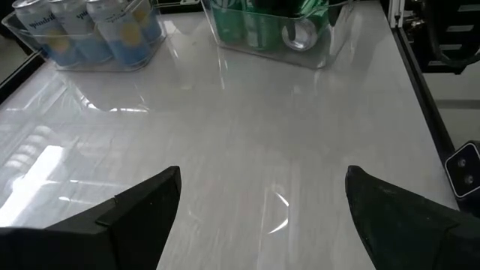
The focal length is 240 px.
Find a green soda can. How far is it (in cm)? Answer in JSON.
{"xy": [234, 33], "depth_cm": 45.0}
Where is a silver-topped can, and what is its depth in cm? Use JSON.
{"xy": [35, 16], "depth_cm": 42.5}
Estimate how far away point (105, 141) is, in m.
0.367
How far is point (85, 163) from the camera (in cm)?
34.6
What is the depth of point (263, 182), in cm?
29.0
